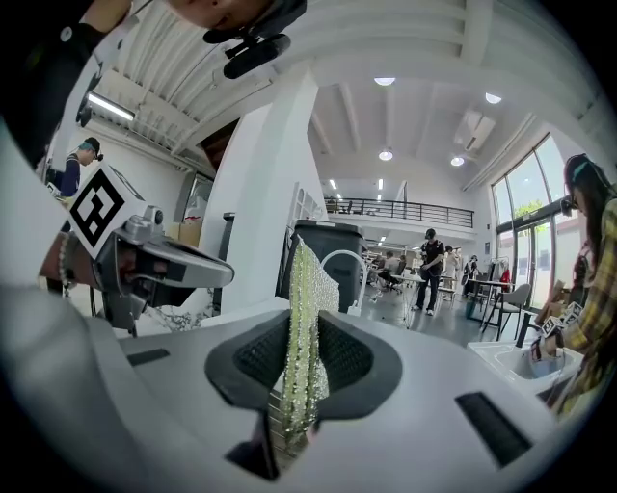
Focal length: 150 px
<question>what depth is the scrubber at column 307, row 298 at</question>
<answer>approx. 0.3 feet</answer>
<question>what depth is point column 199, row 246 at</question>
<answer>approx. 4.0 feet</answer>
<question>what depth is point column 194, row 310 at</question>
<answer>approx. 2.2 feet</answer>
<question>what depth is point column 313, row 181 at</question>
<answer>approx. 10.5 feet</answer>
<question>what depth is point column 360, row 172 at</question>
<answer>approx. 17.8 feet</answer>
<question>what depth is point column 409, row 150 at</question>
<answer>approx. 14.4 feet</answer>
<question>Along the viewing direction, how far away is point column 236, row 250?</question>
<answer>approx. 2.4 feet</answer>
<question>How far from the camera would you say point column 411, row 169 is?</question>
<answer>approx. 15.8 feet</answer>
